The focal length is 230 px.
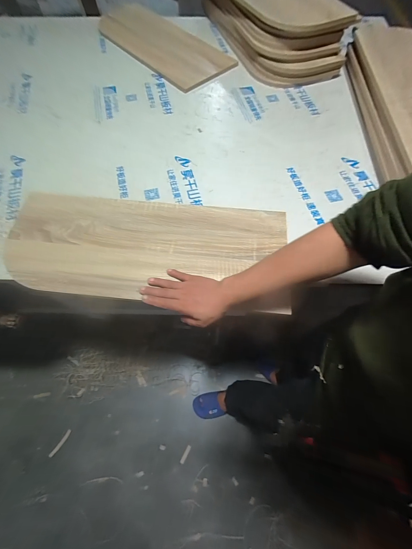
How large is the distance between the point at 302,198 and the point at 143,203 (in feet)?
1.23

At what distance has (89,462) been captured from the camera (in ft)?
3.23

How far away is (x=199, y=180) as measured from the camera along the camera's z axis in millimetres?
572

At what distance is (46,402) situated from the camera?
109.4 cm

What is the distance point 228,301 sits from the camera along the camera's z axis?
0.38m

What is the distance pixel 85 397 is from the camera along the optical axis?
42.52 inches

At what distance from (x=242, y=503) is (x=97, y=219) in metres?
1.18

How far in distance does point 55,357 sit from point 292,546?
1284 millimetres

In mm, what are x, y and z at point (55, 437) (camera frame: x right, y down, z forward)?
(-677, 730, 1018)

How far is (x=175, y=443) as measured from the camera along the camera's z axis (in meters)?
1.01

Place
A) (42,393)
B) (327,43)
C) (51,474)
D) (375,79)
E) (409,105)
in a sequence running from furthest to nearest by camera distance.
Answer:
1. (42,393)
2. (51,474)
3. (327,43)
4. (375,79)
5. (409,105)

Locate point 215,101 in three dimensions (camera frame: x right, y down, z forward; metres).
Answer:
(0.028, -0.525, 0.700)

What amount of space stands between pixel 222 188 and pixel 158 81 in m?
0.49

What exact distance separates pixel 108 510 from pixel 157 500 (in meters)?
0.20

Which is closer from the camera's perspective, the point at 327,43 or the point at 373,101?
the point at 373,101

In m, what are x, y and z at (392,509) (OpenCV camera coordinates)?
(0.226, 0.286, 0.279)

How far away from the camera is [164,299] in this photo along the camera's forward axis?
16.39 inches

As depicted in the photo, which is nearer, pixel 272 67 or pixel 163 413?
pixel 272 67

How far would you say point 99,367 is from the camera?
113.0 cm

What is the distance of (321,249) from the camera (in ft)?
0.98

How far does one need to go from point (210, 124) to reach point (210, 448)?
1.25 metres

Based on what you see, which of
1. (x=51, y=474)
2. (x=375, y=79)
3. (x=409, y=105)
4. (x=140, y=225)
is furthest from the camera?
(x=51, y=474)

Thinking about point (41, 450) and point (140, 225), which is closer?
point (140, 225)
